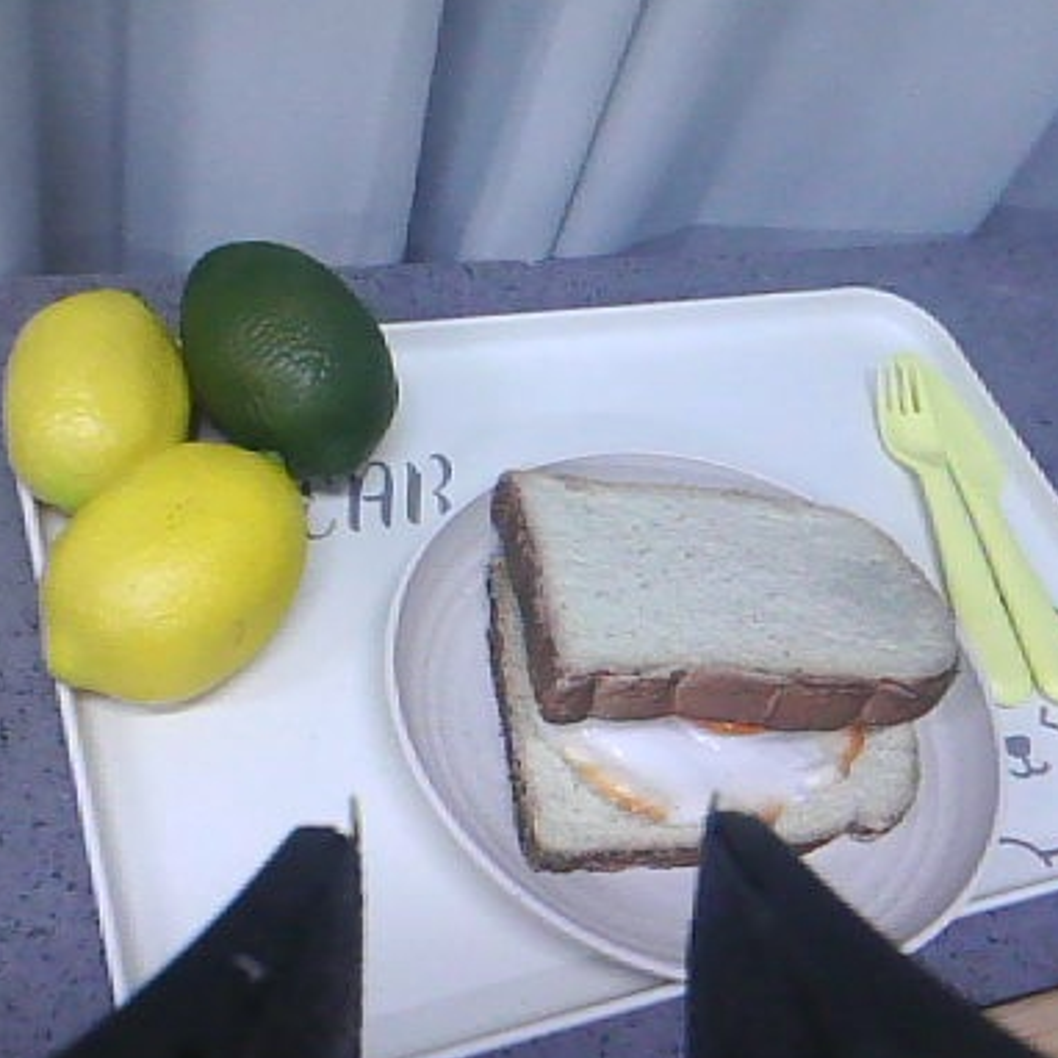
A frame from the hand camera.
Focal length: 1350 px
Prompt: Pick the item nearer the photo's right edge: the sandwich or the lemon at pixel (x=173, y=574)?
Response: The sandwich.

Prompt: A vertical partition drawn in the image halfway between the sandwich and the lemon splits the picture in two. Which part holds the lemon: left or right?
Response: Left.

